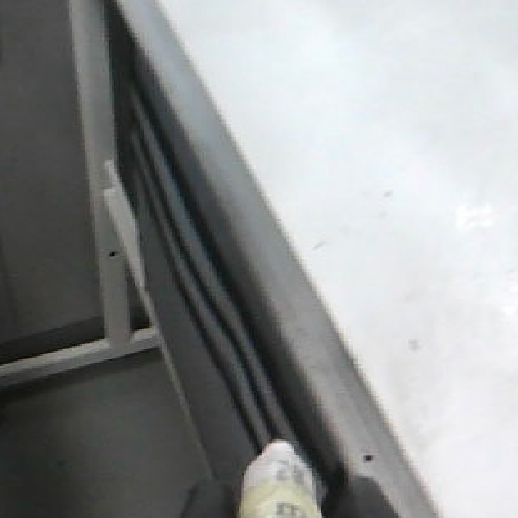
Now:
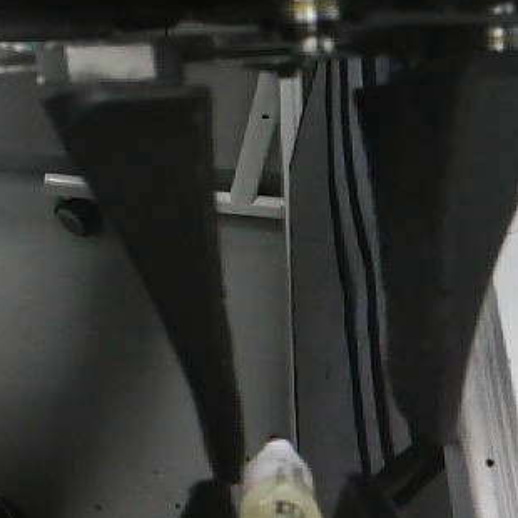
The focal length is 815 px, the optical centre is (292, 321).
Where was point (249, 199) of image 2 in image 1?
[126, 338]
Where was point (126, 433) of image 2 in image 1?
out of view
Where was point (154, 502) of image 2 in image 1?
out of view
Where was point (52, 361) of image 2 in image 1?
out of view
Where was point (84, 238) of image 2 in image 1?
out of view
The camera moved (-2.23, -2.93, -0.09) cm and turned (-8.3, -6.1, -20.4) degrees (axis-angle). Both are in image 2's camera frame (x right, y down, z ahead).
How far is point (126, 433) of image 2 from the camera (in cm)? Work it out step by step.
Match in image 1: out of view, so can't triangulate
Depth ~ 116.8 cm
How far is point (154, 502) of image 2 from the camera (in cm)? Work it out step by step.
Match in image 1: out of view, so can't triangulate
Depth ~ 111.9 cm
